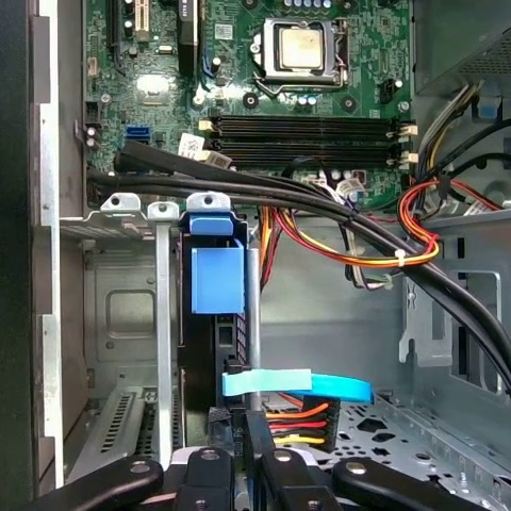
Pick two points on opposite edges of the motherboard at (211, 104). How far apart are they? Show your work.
Real span: about 24.2 cm
Edges: (85, 104), (410, 104)
Apparent span = 410 - 85 = 325 px
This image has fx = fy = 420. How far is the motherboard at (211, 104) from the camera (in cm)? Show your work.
Depth = focal length * real span / apparent span = 420 * 24.2 / 325 = 31.3 cm
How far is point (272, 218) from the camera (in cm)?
25.4
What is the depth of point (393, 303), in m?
0.337
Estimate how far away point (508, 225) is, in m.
0.229
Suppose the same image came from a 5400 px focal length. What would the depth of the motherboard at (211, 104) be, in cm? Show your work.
Depth = focal length * real span / apparent span = 5400 * 24.2 / 325 = 402.1 cm
